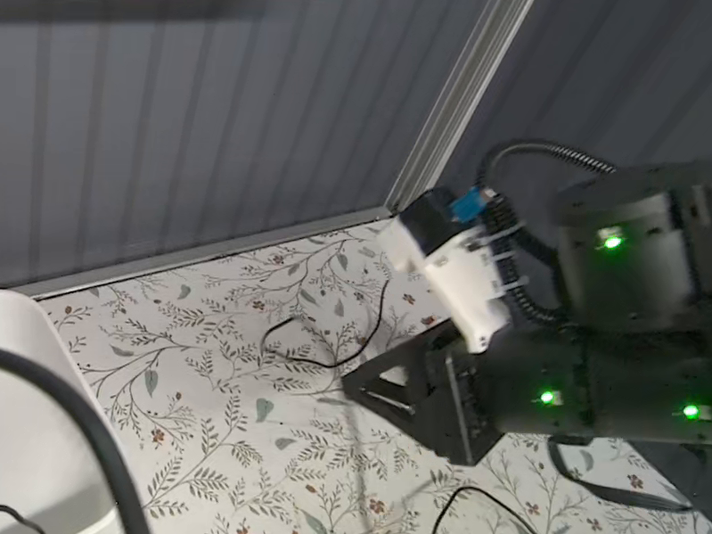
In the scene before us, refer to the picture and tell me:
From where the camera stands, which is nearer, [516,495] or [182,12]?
[182,12]

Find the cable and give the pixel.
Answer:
(116,485)

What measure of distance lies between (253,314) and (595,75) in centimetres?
47.1

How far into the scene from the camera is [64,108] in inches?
20.57

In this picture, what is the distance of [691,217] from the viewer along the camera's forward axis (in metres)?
0.316

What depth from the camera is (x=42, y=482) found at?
0.451 metres

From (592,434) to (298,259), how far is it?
493 mm

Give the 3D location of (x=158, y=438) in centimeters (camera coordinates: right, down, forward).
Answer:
(-18.4, 15.2, 53.7)

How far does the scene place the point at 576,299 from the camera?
1.137 ft

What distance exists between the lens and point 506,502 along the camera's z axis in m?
0.663

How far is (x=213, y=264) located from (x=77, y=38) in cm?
31.9

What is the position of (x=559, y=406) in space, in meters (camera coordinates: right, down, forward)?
(0.099, 0.070, 0.368)

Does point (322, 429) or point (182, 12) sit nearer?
point (182, 12)

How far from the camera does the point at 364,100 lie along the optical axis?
0.823 metres

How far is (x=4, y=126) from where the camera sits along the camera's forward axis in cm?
48.8

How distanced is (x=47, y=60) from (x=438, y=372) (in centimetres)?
40.1

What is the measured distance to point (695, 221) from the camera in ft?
1.035

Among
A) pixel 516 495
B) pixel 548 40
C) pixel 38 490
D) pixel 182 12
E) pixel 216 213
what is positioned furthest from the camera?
pixel 548 40
